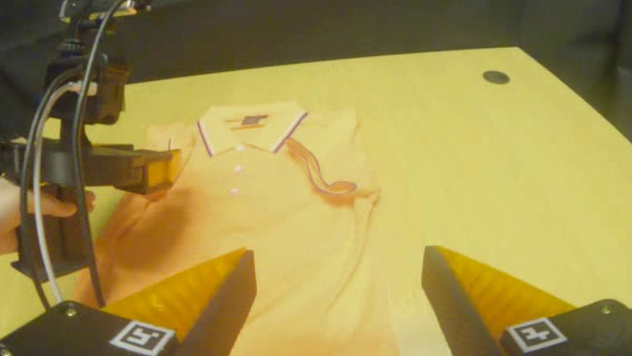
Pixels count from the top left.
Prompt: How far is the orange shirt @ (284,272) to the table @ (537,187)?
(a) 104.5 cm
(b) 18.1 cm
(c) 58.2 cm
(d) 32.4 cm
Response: d

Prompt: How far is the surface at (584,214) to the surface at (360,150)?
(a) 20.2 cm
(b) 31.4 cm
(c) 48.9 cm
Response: b

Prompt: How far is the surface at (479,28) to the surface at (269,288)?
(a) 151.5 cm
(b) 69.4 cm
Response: b

